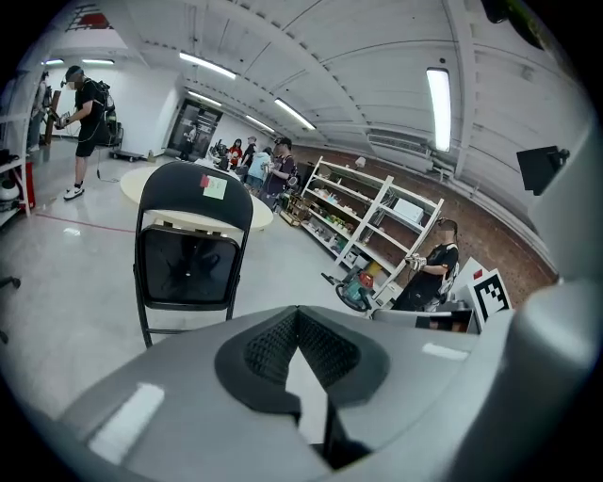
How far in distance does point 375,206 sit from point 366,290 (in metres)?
1.576

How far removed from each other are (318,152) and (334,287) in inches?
173.30

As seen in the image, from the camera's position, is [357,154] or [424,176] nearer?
[424,176]

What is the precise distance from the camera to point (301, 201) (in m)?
3.843

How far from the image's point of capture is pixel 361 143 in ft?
10.792

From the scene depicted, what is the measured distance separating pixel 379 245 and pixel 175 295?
3.331m

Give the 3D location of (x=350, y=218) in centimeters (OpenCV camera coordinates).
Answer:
(124.9, -46.8, 325.0)

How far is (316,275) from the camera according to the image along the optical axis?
208.6 cm

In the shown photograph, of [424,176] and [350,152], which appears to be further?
[350,152]

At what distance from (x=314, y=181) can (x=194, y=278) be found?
399.1 cm

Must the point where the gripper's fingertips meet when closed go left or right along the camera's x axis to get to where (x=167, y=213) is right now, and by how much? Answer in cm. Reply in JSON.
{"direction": "left", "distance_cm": 48.4}

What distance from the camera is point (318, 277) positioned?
2068 mm

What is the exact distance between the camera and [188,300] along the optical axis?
564 mm

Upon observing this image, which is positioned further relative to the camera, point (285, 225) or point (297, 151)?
point (297, 151)

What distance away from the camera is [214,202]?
1.657ft

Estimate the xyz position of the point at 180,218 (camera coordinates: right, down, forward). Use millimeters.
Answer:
(-421, -71, 426)

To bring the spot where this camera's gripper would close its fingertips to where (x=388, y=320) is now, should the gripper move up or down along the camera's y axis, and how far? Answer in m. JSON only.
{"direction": "down", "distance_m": 0.043}

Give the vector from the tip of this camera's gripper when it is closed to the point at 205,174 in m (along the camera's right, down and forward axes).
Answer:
(-0.351, -0.293, 0.344)

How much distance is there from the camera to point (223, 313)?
0.920 meters

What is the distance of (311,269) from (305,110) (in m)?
3.948

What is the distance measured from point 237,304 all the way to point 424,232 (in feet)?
8.774

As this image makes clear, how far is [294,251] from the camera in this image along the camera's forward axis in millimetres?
2419

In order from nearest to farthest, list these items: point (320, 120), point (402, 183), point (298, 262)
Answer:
1. point (298, 262)
2. point (402, 183)
3. point (320, 120)

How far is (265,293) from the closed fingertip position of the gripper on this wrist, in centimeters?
134.2

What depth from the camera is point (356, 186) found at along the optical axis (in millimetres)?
3319

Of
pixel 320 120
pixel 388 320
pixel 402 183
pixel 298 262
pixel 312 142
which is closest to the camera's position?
pixel 388 320

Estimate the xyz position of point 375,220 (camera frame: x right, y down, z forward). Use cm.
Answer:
(173.3, -39.5, 292.2)
